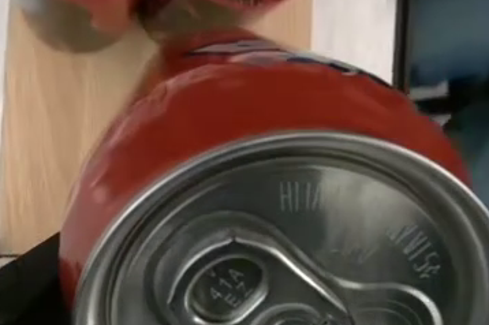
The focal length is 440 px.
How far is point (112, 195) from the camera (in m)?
0.065
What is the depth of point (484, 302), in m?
0.063
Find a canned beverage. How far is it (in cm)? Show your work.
Pixel: (271, 171)
Opposite edges: (70, 209), (486, 209)
Size in the image = 486 − 70 = 416 px
True size ≈ 6.1 cm
Depth = focal length × true size / size in the image = 440 × 6.1 / 416 = 6.5 cm
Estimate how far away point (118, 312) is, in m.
0.064
